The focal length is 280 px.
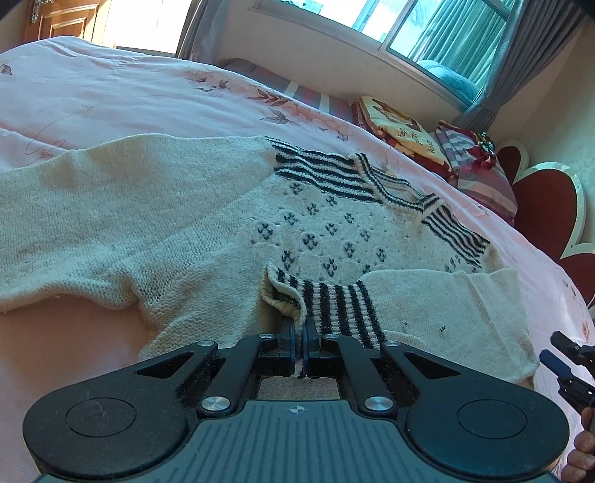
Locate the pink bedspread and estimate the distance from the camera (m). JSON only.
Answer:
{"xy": [112, 93], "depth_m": 0.237}

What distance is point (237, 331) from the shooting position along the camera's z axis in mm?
140

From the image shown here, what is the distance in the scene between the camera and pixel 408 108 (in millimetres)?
1578

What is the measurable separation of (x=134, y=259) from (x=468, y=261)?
0.35 m

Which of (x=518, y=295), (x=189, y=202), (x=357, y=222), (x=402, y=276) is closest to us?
(x=189, y=202)

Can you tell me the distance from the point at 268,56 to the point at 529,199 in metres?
1.87

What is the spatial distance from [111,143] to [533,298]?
618mm

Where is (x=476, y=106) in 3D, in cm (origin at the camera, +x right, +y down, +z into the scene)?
(124.4, -104.3, 142.4)

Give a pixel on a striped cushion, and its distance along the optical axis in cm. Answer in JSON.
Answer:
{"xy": [480, 167], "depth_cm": 114.9}

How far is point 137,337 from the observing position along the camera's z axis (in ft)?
0.39

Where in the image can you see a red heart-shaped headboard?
[543,208]

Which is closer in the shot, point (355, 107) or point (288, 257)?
point (288, 257)

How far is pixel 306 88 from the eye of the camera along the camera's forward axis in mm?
1476

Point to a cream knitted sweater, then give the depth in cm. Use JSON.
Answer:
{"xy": [186, 223], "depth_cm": 17.3}

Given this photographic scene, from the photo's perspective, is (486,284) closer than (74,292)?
No

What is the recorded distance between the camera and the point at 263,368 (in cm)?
9.6

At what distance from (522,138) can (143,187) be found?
235.6cm

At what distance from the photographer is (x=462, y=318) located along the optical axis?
8.66 inches

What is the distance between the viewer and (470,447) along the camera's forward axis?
1.54 inches

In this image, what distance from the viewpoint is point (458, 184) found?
1212 millimetres

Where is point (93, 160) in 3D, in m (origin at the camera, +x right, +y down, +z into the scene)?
(-0.161, -0.076, 0.166)

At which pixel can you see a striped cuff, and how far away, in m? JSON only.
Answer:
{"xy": [335, 305], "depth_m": 0.177}
